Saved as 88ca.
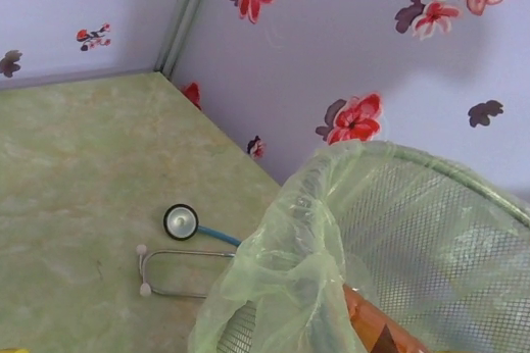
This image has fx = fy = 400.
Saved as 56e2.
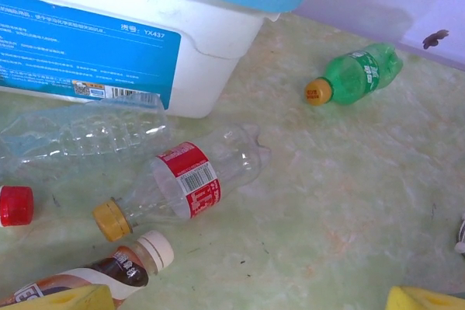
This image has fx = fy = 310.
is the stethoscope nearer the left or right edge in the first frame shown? left
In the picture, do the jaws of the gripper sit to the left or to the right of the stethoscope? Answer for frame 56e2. left
